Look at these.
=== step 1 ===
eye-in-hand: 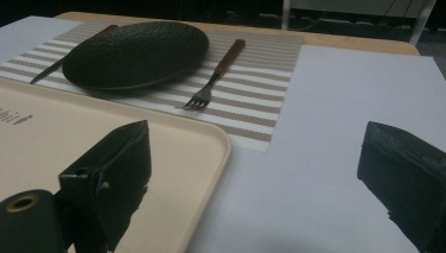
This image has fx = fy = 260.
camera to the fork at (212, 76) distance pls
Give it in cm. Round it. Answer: 34 centimeters
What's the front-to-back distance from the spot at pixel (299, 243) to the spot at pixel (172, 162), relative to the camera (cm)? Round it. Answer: 6 centimeters
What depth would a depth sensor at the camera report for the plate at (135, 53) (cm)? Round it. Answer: 40 centimeters
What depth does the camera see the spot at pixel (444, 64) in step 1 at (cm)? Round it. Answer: 147 centimeters
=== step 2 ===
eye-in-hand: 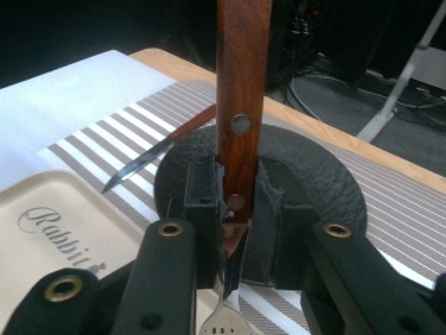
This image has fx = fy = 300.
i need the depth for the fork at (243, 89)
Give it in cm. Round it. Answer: 8 centimeters
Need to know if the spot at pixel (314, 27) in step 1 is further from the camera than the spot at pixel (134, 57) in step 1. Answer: yes
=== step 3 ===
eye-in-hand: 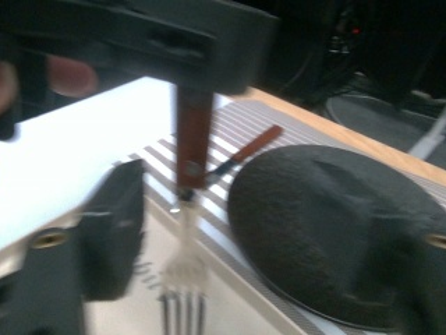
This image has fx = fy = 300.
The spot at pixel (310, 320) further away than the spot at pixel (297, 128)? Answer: no
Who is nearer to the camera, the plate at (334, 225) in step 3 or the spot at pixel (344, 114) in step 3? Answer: the plate at (334, 225) in step 3
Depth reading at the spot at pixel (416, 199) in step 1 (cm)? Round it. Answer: 7 centimeters
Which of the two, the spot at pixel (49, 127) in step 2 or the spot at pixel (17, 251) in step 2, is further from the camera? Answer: the spot at pixel (49, 127) in step 2
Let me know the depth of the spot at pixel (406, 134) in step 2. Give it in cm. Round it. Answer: 157 centimeters
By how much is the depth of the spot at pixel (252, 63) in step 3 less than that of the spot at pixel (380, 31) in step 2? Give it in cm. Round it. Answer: 132 centimeters
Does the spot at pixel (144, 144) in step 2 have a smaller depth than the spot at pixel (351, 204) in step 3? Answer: no
